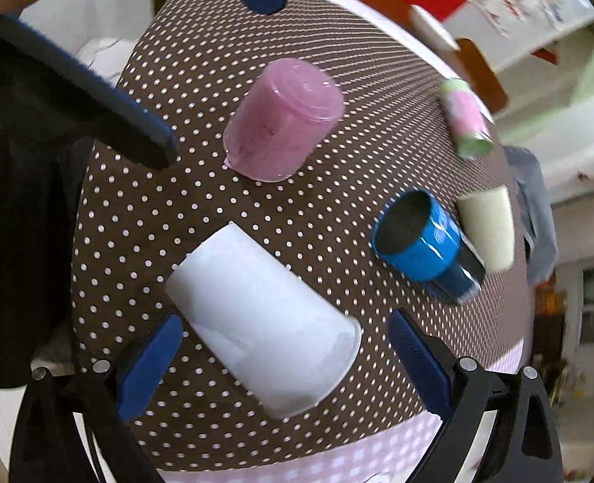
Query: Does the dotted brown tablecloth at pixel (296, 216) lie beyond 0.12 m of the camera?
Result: yes
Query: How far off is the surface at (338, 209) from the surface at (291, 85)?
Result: 0.106 m
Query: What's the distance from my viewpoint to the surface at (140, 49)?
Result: 0.144 m
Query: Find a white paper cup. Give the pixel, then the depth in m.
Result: (263, 320), 0.105 m
